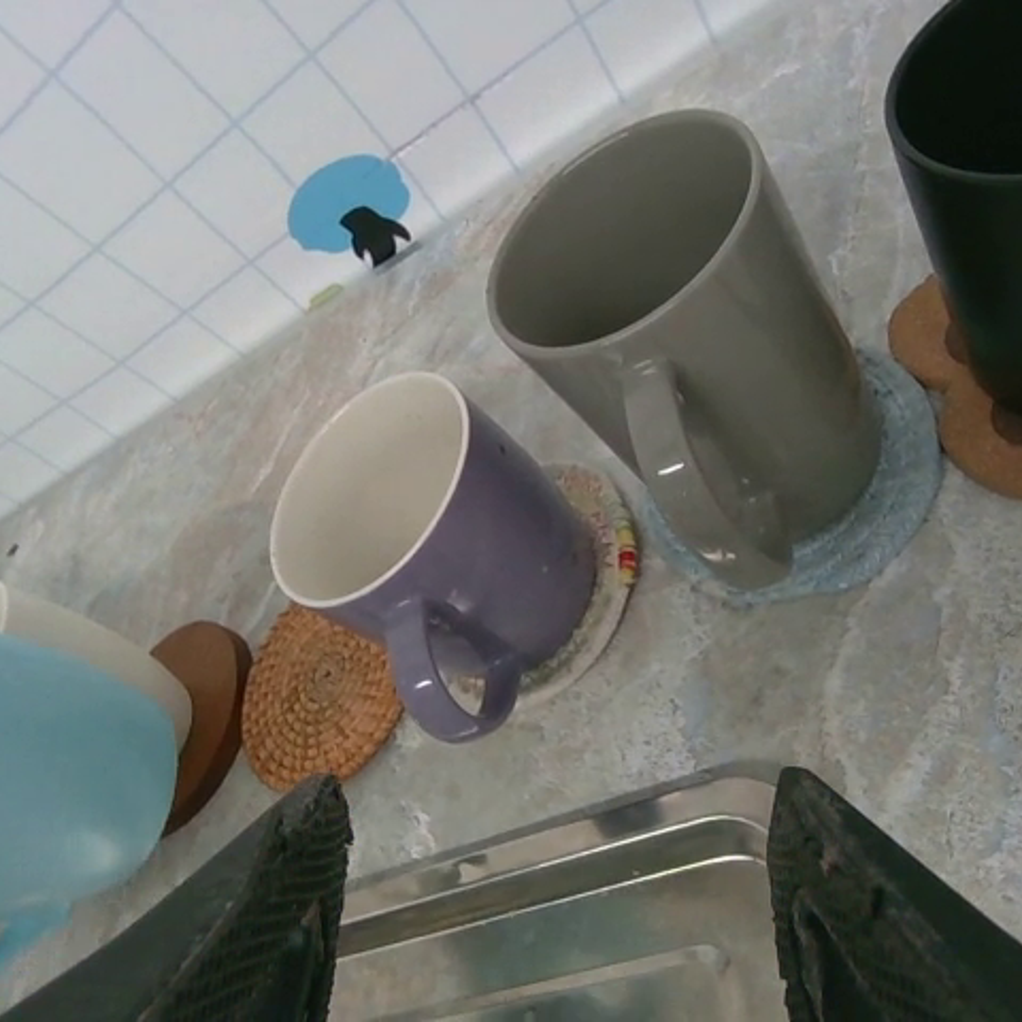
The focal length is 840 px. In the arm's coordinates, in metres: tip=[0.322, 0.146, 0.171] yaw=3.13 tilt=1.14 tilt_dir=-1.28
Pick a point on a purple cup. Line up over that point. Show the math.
Purple cup: pixel (429, 535)
Going straight down, the gripper lands at: (918, 955)
Error right in the picture ≈ -0.087 m
Error up in the picture ≈ 0.105 m
Picture right, in the arm's axes = (cos(yaw), sin(yaw)) = (cos(3.13), sin(3.13)) = (-1.000, 0.012)
Picture up, in the arm's axes = (-sin(yaw), cos(yaw)) = (-0.012, -1.000)
Move = error right · picture right + error up · picture up = -0.087 · (-1.000, 0.012) + 0.105 · (-0.012, -1.000) = (0.086, -0.106) m
New position = tip + move = (0.322, 0.146) + (0.086, -0.106) = (0.408, 0.040) m
Distance to move = √(0.086² + (-0.106)²) = 0.136 m
Already lined up (within 0.02 m)? 0.136 ≥ 0.02, so no
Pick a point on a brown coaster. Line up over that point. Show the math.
Brown coaster: pixel (209, 705)
Going straight down, the gripper lands at: (918, 955)
Error right in the picture ≈ -0.295 m
Error up in the picture ≈ 0.124 m
Picture right, in the arm's axes = (cos(yaw), sin(yaw)) = (cos(3.13), sin(3.13)) = (-1.000, 0.012)
Picture up, in the arm's axes = (-sin(yaw), cos(yaw)) = (-0.012, -1.000)
Move = error right · picture right + error up · picture up = -0.295 · (-1.000, 0.012) + 0.124 · (-0.012, -1.000) = (0.294, -0.128) m
New position = tip + move = (0.322, 0.146) + (0.294, -0.128) = (0.616, 0.018) m
Distance to move = √(0.294² + (-0.128)²) = 0.321 m
Already lined up (within 0.02 m)? 0.321 ≥ 0.02, so no
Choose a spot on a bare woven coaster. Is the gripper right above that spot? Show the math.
Bare woven coaster: pixel (324, 690)
Going straight down, the gripper lands at: (918, 955)
Error right in the picture ≈ -0.223 m
Error up in the picture ≈ 0.117 m
Picture right, in the arm's axes = (cos(yaw), sin(yaw)) = (cos(3.13), sin(3.13)) = (-1.000, 0.012)
Picture up, in the arm's axes = (-sin(yaw), cos(yaw)) = (-0.012, -1.000)
Move = error right · picture right + error up · picture up = -0.223 · (-1.000, 0.012) + 0.117 · (-0.012, -1.000) = (0.222, -0.120) m
New position = tip + move = (0.322, 0.146) + (0.222, -0.120) = (0.544, 0.026) m
Distance to move = √(0.222² + (-0.120)²) = 0.252 m
Lined up (within 0.02 m)? 0.252 ≥ 0.02, so no
